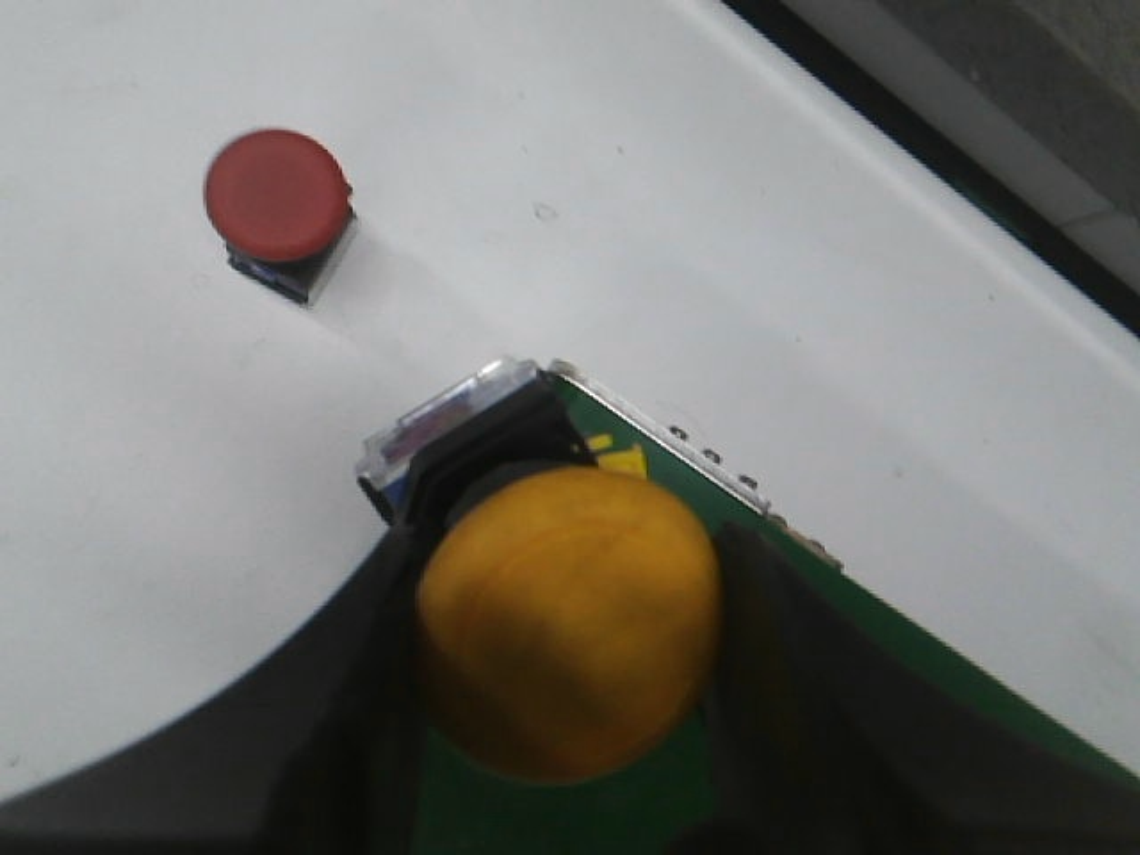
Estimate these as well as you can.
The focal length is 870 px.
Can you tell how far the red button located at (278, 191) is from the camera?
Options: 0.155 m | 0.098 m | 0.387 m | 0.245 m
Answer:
0.245 m
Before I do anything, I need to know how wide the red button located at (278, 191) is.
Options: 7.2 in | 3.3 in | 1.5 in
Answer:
1.5 in
